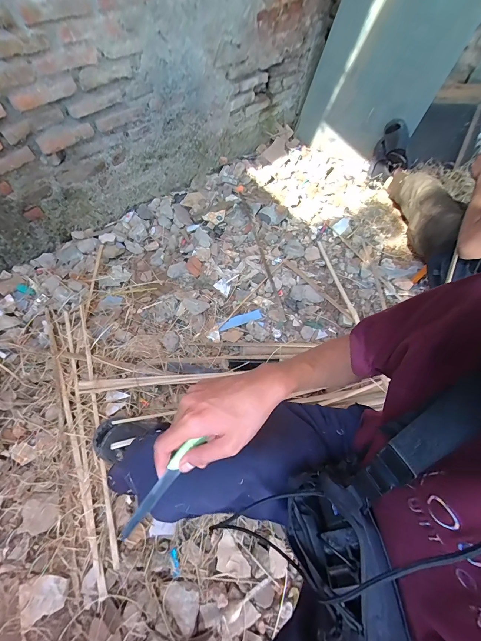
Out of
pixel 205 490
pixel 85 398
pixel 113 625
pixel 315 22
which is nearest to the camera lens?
pixel 205 490

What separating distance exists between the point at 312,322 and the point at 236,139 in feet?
4.366

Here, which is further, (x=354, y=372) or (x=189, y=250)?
(x=189, y=250)

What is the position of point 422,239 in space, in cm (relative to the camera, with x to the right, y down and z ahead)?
(72.7, -32.5, 115.6)

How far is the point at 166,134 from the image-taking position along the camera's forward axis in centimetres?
144.4

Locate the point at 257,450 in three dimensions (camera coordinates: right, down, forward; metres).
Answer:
(0.027, 0.206, 0.457)

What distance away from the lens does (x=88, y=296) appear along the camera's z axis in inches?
46.62

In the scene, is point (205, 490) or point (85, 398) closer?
point (205, 490)

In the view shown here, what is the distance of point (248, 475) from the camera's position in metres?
0.423

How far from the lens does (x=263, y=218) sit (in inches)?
59.86

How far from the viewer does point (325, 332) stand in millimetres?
1173

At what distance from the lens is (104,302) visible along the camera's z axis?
1190mm

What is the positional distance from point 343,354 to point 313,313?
0.793 metres

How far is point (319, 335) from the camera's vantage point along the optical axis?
1.164m

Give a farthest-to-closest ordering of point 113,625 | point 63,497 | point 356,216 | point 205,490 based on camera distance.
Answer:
point 356,216
point 63,497
point 113,625
point 205,490

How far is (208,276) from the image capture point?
1308 millimetres

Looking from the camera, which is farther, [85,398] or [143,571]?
[85,398]

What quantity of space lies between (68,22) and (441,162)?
1.996 meters

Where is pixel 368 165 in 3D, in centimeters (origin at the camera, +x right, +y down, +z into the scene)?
(83.0, -100.8, 187.5)

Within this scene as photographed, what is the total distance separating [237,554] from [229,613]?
0.375 feet

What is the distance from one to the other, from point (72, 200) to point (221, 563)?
1463 mm

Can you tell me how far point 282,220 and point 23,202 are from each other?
1159mm

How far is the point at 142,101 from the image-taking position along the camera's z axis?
1275mm
